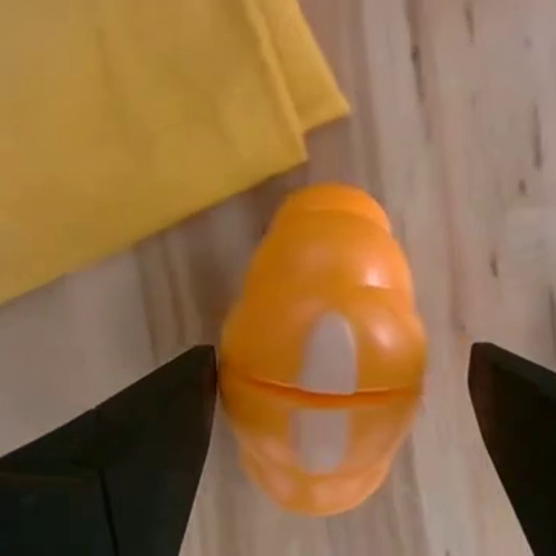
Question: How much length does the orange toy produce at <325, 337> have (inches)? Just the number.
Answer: 2.7

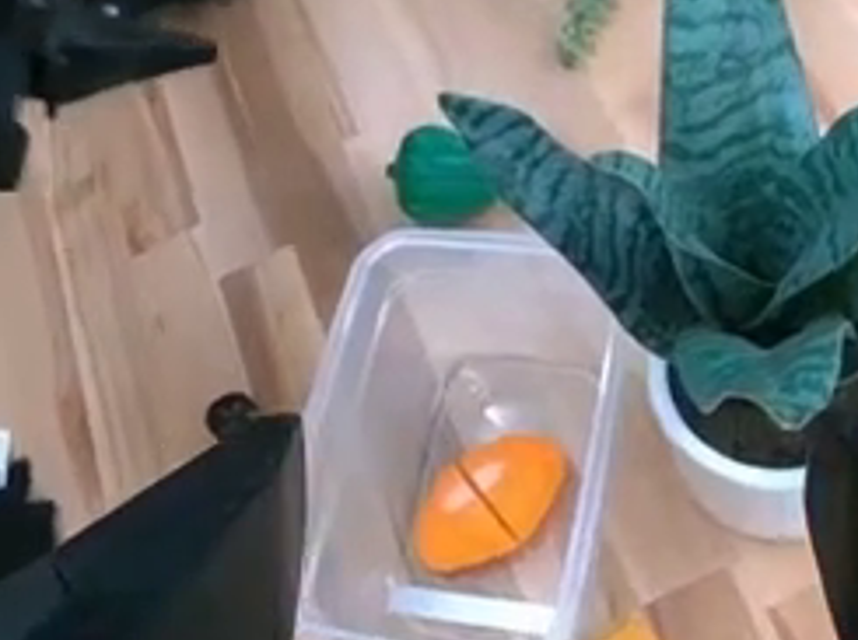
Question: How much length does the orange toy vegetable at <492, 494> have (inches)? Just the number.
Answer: 2.8

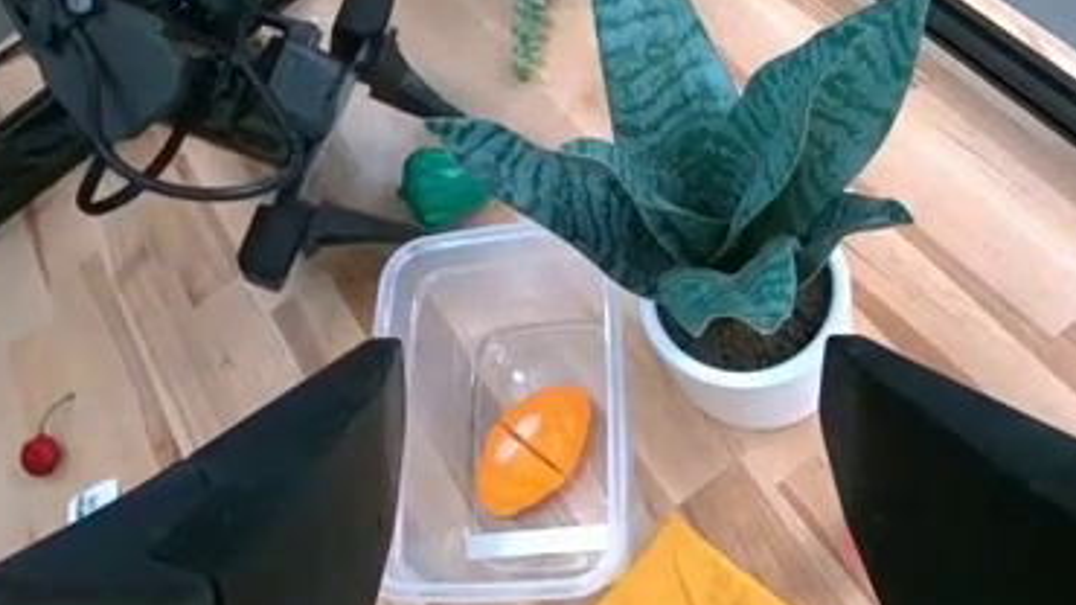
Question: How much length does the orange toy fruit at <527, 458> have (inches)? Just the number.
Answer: 2.9

